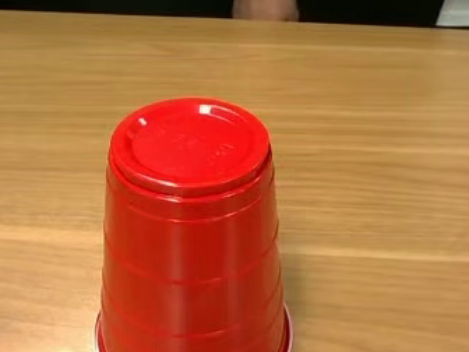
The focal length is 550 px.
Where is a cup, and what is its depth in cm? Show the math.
Position in the image: (193, 327)
Edges: (103, 259), (278, 259)
Span in the image = 278 - 103 = 175 px
True span ≈ 6.8 cm
Distance from the camera = focal length × true span / span in the image = 550 × 6.8 / 175 = 21.4 cm
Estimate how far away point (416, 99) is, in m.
0.468
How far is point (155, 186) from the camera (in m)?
0.184
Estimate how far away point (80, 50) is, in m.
0.537
